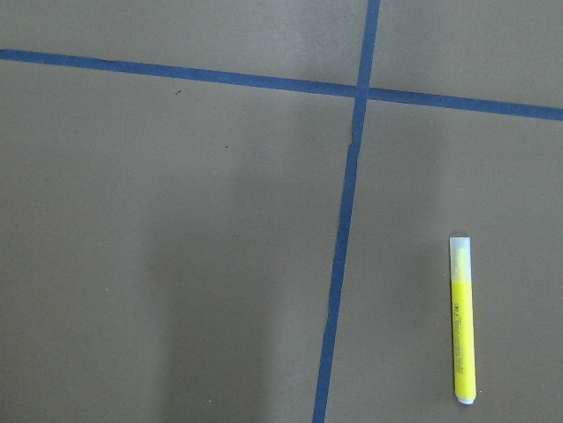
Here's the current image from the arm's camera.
| estimated depth of the spot at column 201, row 243 (centimetres) | 35.7 |
| lens-to-spot at column 171, row 178 distance (centimetres) | 36.1 |
| the spot at column 34, row 312 distance to camera (centimetres) | 36.4 |
| the spot at column 309, row 285 depth estimate (centimetres) | 34.9 |
| distance from camera to the spot at column 218, row 35 (centimetres) | 36.3 |
| the spot at column 309, row 285 to the spot at column 171, row 290 straight line (centimetres) | 12.1 |
